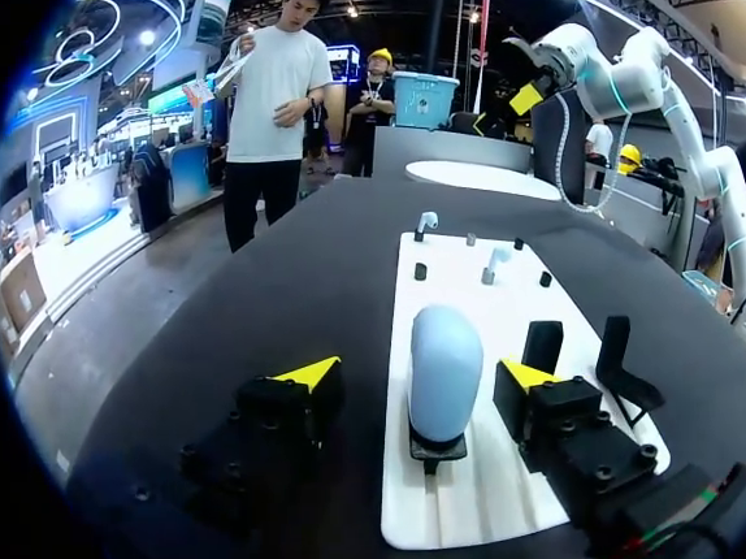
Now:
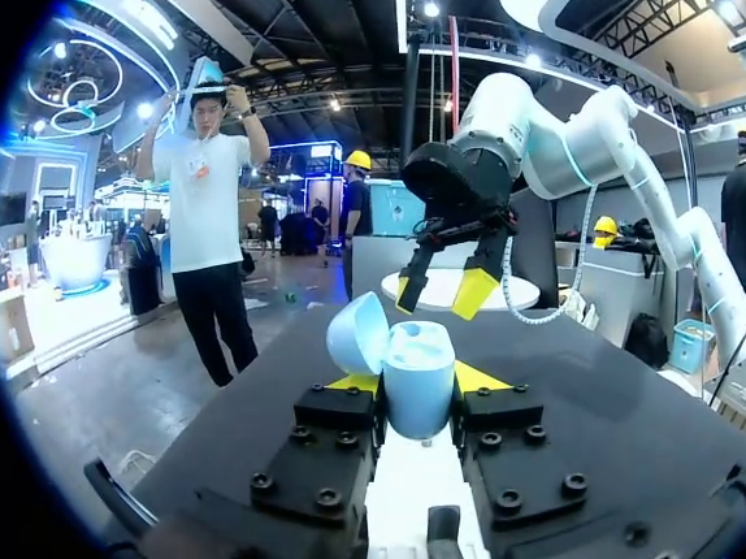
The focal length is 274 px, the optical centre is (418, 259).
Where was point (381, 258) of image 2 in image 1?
[405, 146]
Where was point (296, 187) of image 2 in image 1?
hidden
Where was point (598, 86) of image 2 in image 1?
[637, 24]
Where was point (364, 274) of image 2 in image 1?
[385, 162]
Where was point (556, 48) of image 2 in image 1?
out of view
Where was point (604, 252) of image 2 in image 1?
[626, 179]
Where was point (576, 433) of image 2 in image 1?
[629, 300]
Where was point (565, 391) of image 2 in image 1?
[609, 266]
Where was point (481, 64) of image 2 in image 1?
out of view
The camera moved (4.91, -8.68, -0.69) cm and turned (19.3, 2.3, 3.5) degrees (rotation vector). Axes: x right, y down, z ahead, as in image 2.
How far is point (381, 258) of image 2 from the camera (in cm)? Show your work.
In image 1: (405, 146)
Lens distortion: too large to triangulate
Depth by eye ≈ 142.2 cm
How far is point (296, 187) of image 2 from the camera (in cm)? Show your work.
In image 1: hidden, so can't triangulate
Depth by eye ≈ 527.5 cm
